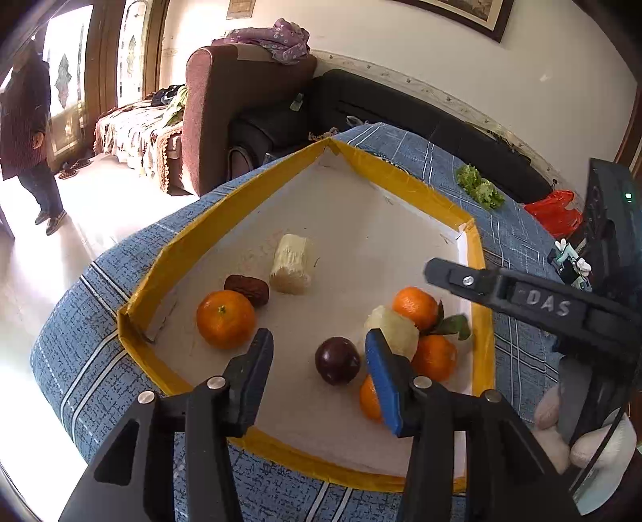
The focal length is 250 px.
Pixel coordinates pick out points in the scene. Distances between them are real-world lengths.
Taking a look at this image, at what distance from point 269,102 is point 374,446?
5.075ft

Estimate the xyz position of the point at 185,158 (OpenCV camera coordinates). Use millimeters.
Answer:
(-755, -629, 1141)

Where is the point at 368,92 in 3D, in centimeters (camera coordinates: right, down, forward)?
(30.0, -109.9, 122.4)

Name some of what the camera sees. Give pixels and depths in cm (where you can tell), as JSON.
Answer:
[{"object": "person", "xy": [28, 133]}, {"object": "dark plum", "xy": [337, 360], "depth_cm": 13.2}, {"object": "lone tangerine", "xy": [225, 319], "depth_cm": 12.4}, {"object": "red bag", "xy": [555, 212]}, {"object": "pale peeled fruit", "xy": [391, 327], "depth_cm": 14.4}, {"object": "brown date", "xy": [246, 289], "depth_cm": 15.0}]

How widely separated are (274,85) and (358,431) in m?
1.54

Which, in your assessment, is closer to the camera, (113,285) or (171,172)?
(113,285)

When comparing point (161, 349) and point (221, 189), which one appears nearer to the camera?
point (161, 349)

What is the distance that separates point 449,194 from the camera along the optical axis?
403 millimetres

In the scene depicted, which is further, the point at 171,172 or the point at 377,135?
the point at 171,172

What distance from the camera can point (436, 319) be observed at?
165 millimetres

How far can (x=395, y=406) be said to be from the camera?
6.6cm

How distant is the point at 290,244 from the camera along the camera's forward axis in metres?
0.17

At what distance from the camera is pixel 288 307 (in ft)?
0.55

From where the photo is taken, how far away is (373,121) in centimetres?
127.3

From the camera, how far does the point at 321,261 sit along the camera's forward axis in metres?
0.20

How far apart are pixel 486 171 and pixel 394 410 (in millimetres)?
1617

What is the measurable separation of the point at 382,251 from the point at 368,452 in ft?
0.59

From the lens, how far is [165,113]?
121.4 centimetres
